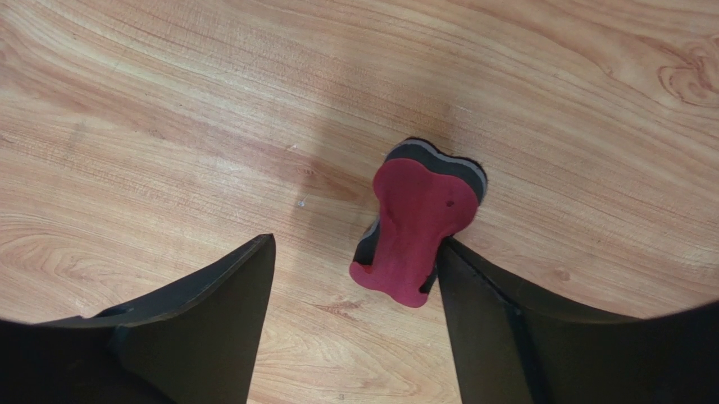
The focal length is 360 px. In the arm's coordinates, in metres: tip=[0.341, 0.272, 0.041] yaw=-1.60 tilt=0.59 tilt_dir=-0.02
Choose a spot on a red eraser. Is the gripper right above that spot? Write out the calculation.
Red eraser: pixel (418, 223)
Spot straight below the gripper: (354, 221)
Gap right in the picture ≈ 0.024 m
Gap up in the picture ≈ 0.013 m
Picture right, in the arm's axes = (cos(yaw), sin(yaw)) = (cos(-1.60), sin(-1.60)) = (-0.029, -1.000)
Picture up, in the arm's axes = (-sin(yaw), cos(yaw)) = (1.000, -0.029)
Move = gap right * picture right + gap up * picture up = 0.024 * (-0.029, -1.000) + 0.013 * (1.000, -0.029) = (0.012, -0.024) m
New position = tip + move = (0.341, 0.272) + (0.012, -0.024) = (0.353, 0.248) m
Length of the move = sqrt(0.012^2 + (-0.024)^2) = 0.027 m
Lined up (within 0.02 m)? 0.027 >= 0.02, so no
